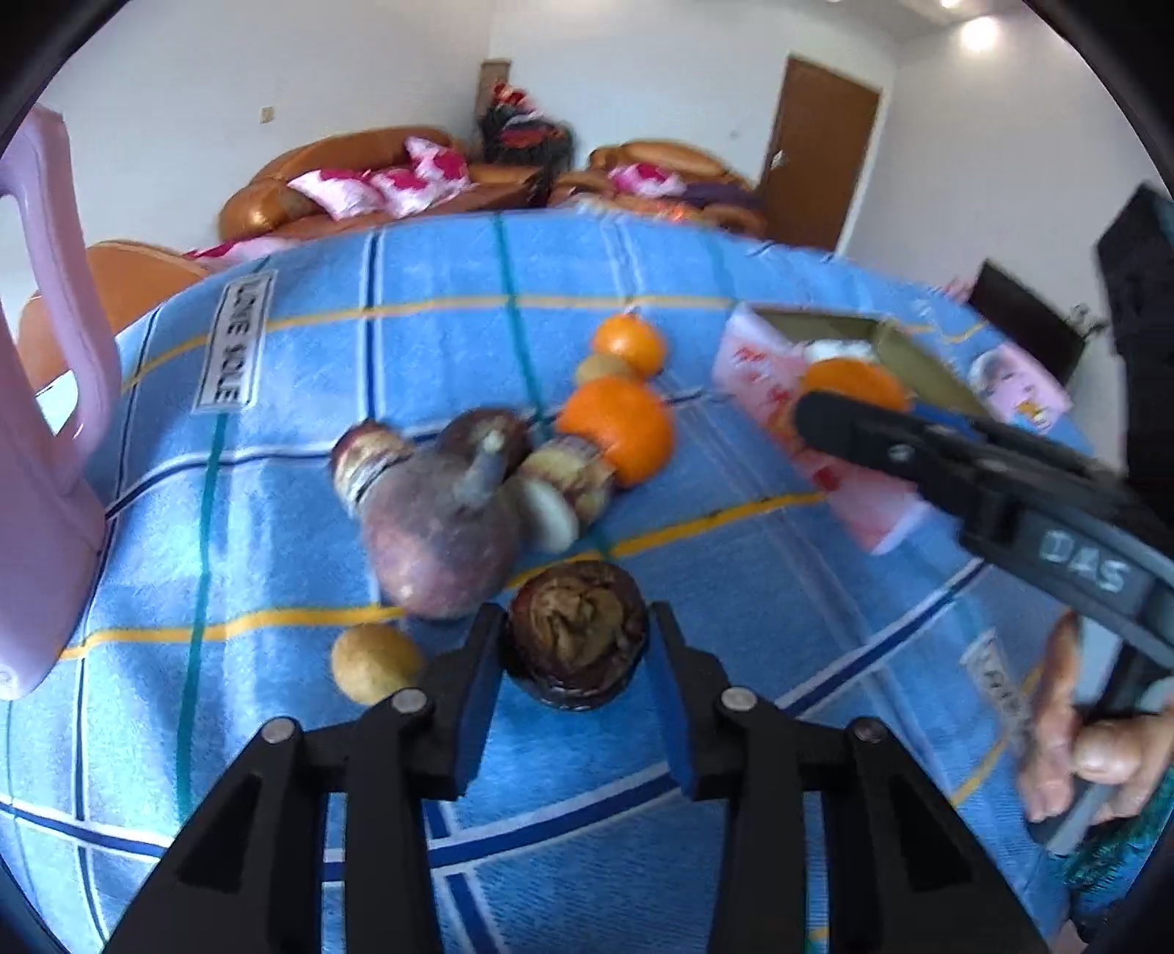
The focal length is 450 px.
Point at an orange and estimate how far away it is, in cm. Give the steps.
Location: (621, 415)
Endpoints: (579, 387), (666, 463)
Span in pixels = √((666 − 579)² + (463 − 387)²) = 116 px
Physical span ≈ 4.6 cm
Depth = focal length × physical span / span in pixels = 450 × 4.6 / 116 = 17.8 cm
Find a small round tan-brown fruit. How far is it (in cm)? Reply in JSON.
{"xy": [376, 660], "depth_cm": 10.6}
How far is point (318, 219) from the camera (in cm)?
142.9
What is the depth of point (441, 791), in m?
0.062
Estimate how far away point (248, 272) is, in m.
0.190
